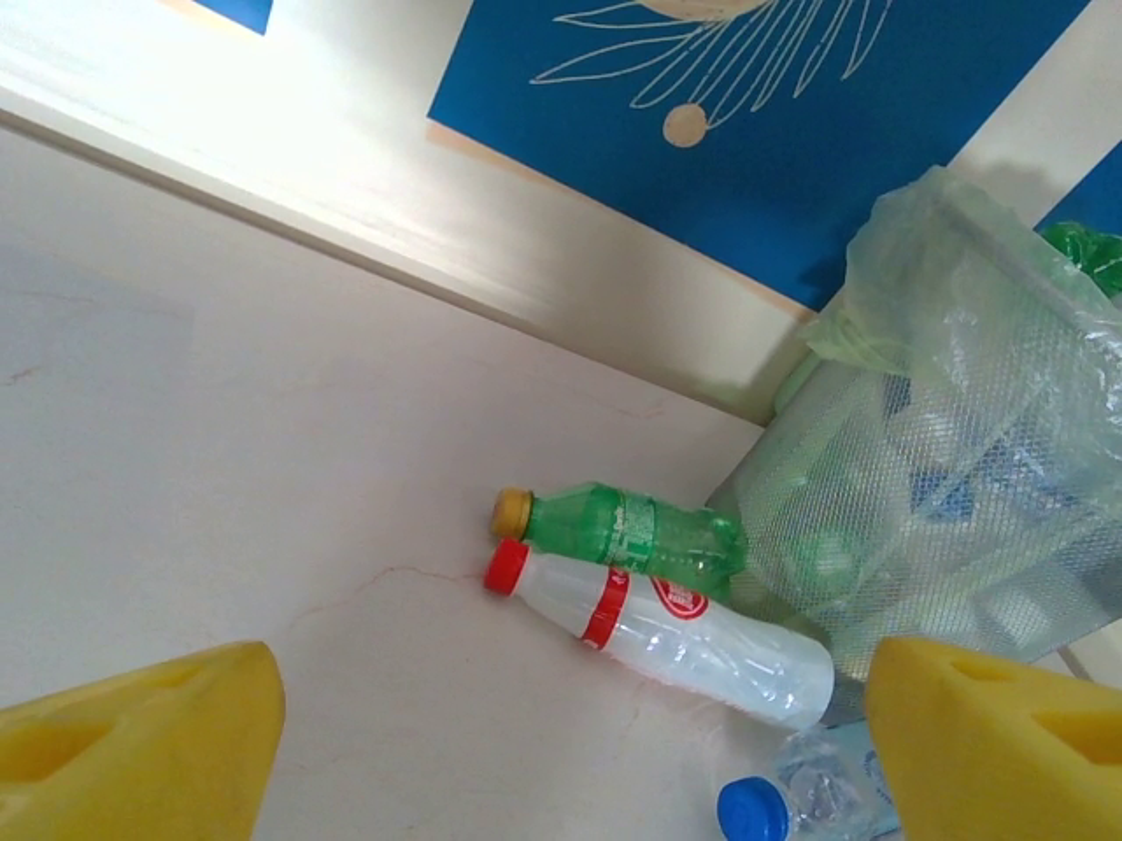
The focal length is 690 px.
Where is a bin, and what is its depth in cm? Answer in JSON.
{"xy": [947, 493], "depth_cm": 36.0}
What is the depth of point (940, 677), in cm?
7.6
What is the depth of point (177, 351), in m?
0.409
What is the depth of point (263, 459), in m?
0.382
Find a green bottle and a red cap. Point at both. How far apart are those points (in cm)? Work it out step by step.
Green bottle: at (632, 531), depth ≈ 41.0 cm
Red cap: at (505, 566), depth ≈ 37.9 cm
Gap across the image ≈ 7.4 cm
Depth gap = 41.0 − 37.9 = 3.1 cm
Distance = √(gap across the image² + depth gap²) = √(7.4² + 3.1²) = 8.0 cm
